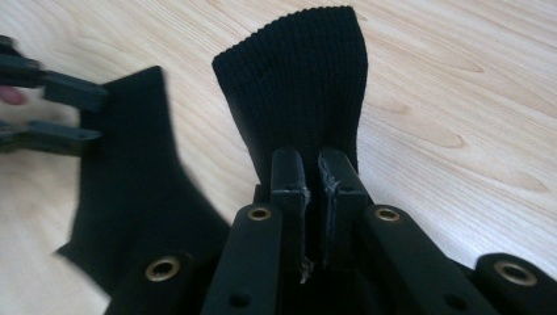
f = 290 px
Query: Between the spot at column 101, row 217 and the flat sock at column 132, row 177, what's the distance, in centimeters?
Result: ~3.2 cm
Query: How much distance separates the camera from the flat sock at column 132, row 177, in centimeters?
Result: ~20.2 cm
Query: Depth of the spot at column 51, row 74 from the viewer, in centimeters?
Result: ~20.8 cm
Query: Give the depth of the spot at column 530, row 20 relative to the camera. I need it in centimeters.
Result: ~22.5 cm
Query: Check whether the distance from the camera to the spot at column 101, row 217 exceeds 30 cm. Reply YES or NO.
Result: NO
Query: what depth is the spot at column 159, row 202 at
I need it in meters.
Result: ~0.192 m
